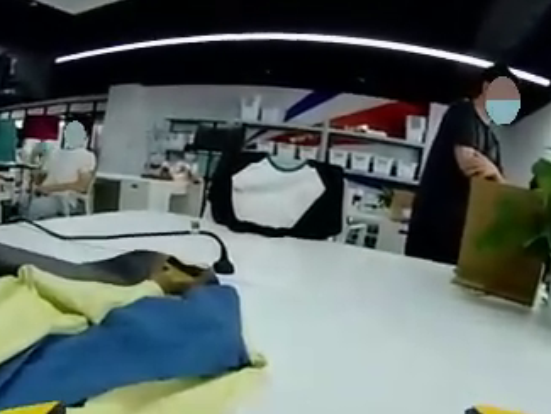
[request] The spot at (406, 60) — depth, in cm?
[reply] approx. 440.7cm
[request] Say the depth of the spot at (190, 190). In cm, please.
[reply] approx. 410.0cm
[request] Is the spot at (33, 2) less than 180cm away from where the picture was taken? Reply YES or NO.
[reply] NO
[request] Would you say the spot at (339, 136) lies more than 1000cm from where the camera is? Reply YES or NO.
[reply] NO
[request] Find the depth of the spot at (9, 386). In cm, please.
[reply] approx. 16.6cm
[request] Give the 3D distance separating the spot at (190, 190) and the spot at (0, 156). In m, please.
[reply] approx. 2.663m
